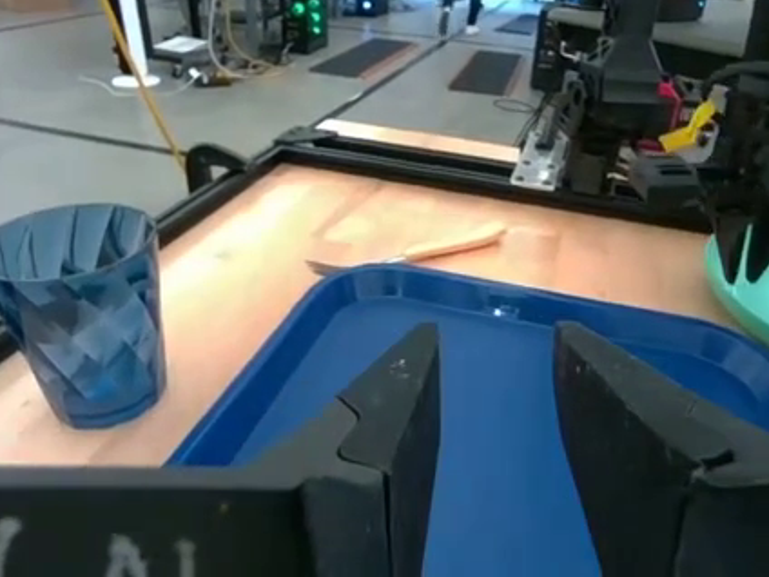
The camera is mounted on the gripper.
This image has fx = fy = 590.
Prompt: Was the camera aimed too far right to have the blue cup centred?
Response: yes

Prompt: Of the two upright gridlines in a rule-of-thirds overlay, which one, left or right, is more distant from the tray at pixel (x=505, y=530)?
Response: left

